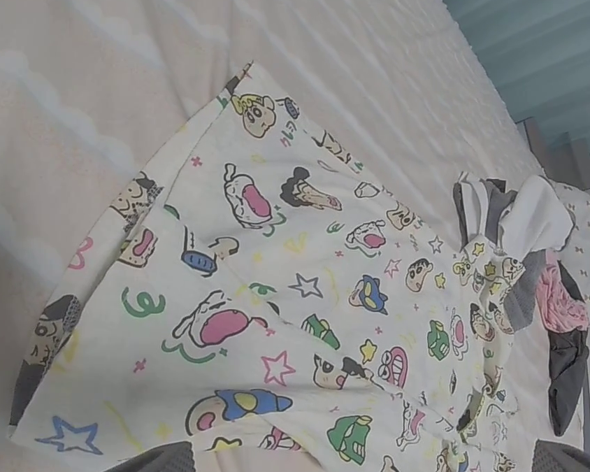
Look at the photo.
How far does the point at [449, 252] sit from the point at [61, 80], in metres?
roughly 0.450 m
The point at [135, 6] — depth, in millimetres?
The depth is 245 mm.
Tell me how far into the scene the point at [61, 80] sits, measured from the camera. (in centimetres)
20.3 cm from the camera.
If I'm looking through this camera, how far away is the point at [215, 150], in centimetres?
25.5 cm, roughly.
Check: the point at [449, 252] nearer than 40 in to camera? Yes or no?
Yes.
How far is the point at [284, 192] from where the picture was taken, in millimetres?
Its depth is about 293 mm.
